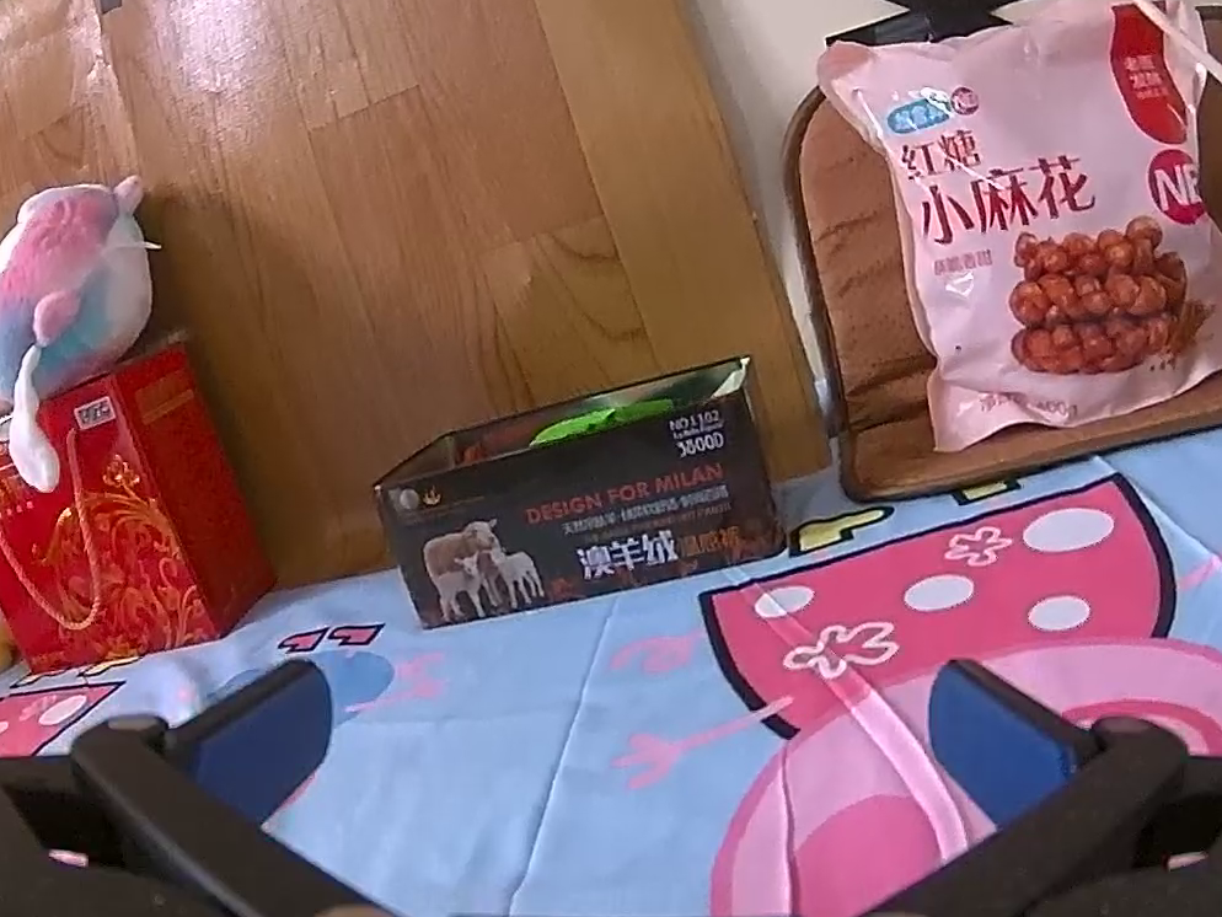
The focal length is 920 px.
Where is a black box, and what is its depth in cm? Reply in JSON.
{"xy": [638, 486], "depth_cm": 44.8}
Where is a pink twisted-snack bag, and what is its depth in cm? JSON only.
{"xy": [1076, 285], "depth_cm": 43.6}
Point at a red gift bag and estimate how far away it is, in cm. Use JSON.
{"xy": [140, 557], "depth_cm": 56.7}
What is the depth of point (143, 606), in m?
0.578
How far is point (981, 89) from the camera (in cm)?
43.2
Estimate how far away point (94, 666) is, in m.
0.585
